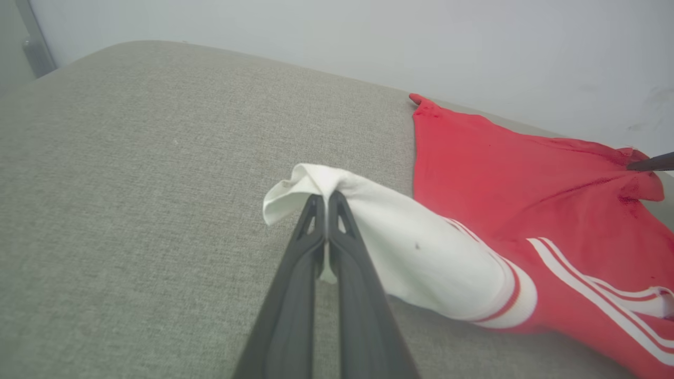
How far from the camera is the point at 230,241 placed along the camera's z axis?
0.534 ft

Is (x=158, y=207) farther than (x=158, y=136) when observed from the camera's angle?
No

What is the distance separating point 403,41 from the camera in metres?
0.526

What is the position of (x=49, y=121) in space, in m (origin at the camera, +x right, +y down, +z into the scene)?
(-0.244, -0.050, 0.206)

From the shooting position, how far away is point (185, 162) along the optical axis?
198 millimetres

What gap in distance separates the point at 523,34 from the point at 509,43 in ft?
0.091

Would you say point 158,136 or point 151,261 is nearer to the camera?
point 151,261

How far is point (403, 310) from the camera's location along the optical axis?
15.9 centimetres

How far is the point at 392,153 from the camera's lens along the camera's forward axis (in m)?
0.264

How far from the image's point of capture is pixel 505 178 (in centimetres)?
27.7

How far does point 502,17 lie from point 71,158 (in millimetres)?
669

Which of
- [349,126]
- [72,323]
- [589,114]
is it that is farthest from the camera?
[589,114]

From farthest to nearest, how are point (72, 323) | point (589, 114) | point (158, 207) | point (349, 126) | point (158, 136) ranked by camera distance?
point (589, 114), point (349, 126), point (158, 136), point (158, 207), point (72, 323)

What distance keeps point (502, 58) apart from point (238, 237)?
0.629 meters

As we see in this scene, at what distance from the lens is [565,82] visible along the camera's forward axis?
0.562 m

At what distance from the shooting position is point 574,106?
599 mm

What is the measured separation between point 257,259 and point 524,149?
1.173ft

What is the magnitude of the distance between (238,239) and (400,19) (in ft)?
1.710

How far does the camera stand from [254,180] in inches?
7.86

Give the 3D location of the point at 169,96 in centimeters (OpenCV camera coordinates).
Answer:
(-17.0, -8.6, 25.9)

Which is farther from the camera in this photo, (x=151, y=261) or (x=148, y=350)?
(x=151, y=261)

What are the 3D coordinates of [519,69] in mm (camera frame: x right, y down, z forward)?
(399, -240, 551)

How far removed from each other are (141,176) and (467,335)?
0.244 meters
